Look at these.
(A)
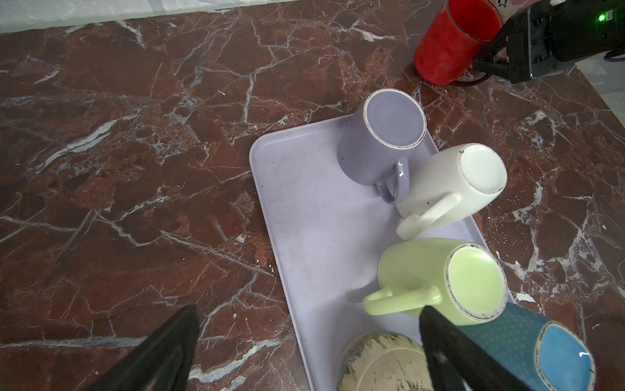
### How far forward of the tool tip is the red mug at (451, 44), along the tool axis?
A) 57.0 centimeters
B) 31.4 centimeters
B

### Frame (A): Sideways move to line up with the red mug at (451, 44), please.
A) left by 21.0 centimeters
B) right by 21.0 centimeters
B

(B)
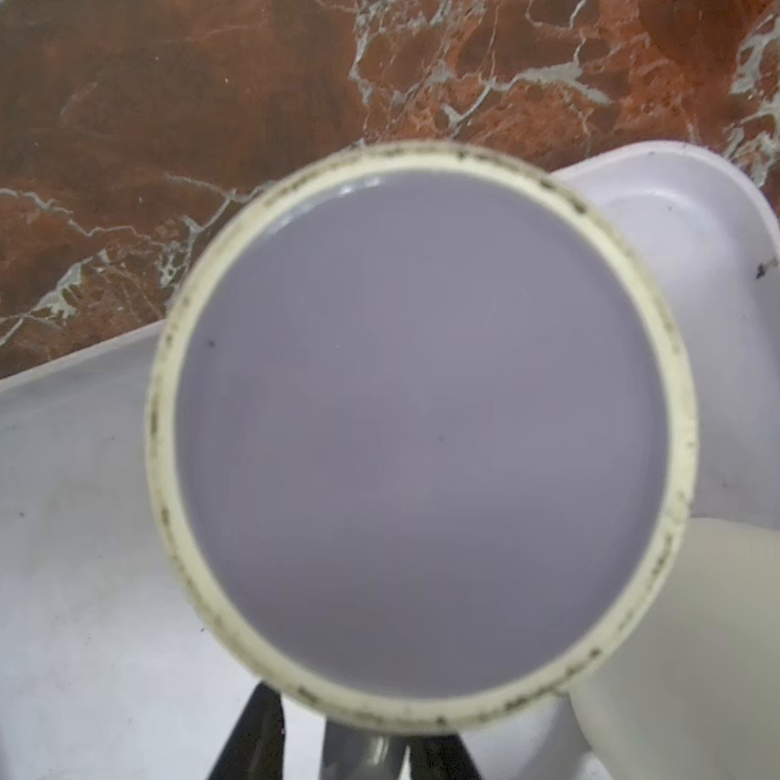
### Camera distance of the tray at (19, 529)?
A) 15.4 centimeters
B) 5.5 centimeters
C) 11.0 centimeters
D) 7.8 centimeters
A

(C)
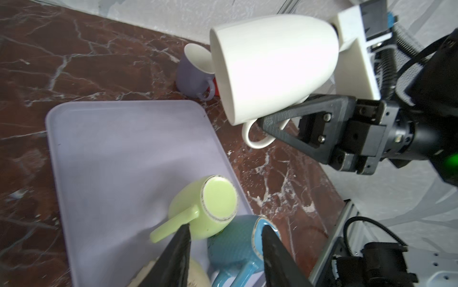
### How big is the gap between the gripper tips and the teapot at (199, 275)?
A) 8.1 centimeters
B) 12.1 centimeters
B

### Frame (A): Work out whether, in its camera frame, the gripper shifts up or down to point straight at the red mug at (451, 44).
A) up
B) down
A

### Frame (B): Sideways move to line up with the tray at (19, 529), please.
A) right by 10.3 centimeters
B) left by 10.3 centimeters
B

